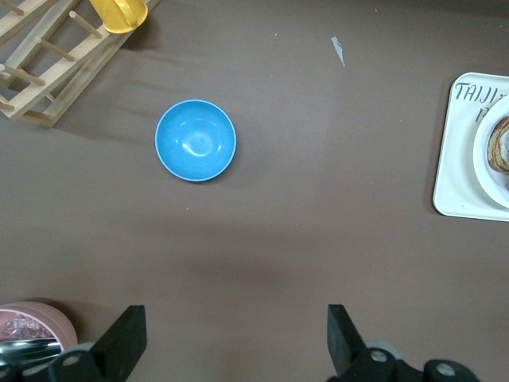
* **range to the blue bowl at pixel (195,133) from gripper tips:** 0.432 metres
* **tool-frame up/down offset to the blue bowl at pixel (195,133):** up 0.137 metres
